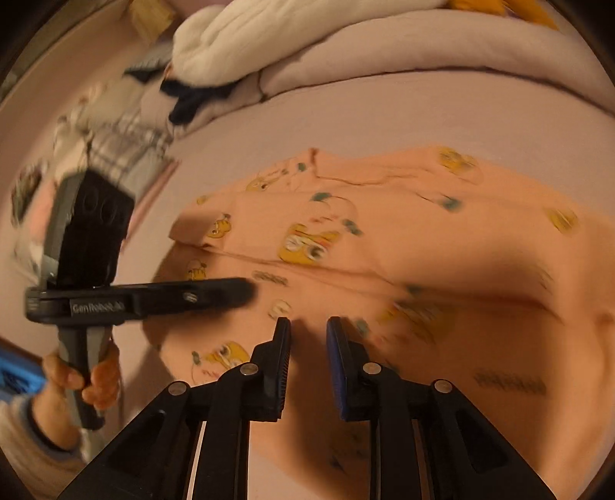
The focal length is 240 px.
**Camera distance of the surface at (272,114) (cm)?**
33.9 centimetres

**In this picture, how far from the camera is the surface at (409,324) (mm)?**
106 millimetres

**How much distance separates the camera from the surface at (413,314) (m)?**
0.107 metres

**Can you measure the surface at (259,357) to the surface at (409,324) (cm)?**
7.2 centimetres

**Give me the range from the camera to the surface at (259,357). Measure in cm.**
9.0 centimetres

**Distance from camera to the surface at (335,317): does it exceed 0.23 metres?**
No

